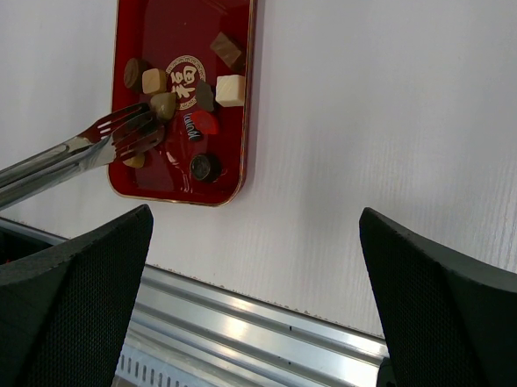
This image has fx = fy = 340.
Which vertical edge of the picture, right or left, is furthest from the tan cube @ (153, 77)? Format: JSON
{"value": "right"}
To remove the part of the red tray @ (175, 9) from the shot by discarding one half, right or left, which half goes? Format: JSON
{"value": "left"}
Swinging the camera to the right, is the tan cube @ (153, 77) lost from view later or earlier than the middle of the current shot? Format: JSON
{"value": "earlier"}
